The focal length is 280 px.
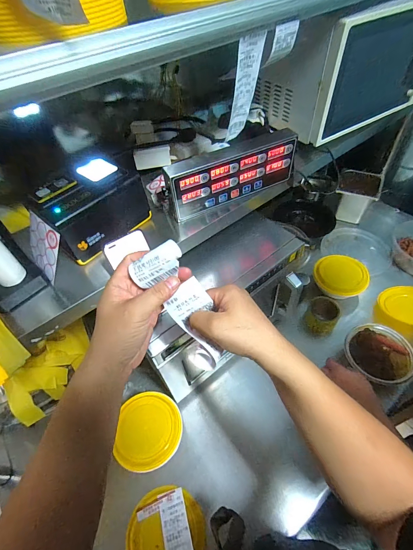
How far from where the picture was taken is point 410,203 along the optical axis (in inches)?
46.41

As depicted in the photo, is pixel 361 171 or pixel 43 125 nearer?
pixel 43 125

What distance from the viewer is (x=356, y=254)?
3.478 ft

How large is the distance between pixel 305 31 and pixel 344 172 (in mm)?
642

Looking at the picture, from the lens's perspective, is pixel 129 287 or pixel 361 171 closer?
pixel 129 287

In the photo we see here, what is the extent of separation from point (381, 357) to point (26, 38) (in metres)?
0.927

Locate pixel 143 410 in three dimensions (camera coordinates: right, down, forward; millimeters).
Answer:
(-152, 326, 670)

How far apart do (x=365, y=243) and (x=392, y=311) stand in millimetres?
283

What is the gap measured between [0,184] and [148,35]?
776mm

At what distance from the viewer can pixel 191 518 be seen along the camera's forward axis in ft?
1.928

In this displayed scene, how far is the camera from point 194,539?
561mm

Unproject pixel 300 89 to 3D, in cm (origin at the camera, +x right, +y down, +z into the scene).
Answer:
(22.4, -44.3, 66.6)

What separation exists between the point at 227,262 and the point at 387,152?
84.3 centimetres

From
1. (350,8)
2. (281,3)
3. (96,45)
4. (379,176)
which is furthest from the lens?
(379,176)

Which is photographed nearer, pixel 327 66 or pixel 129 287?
pixel 129 287

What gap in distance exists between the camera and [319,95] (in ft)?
2.080

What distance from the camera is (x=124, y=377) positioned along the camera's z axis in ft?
0.992

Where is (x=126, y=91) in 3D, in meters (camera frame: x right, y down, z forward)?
(-0.272, -0.627, 0.952)

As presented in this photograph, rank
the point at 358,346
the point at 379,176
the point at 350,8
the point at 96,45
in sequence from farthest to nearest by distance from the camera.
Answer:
1. the point at 379,176
2. the point at 358,346
3. the point at 350,8
4. the point at 96,45

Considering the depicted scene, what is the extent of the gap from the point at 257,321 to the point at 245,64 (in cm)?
39.9

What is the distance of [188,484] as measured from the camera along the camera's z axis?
672 millimetres

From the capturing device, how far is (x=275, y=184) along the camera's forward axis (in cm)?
65.7

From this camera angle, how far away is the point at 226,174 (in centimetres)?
57.3
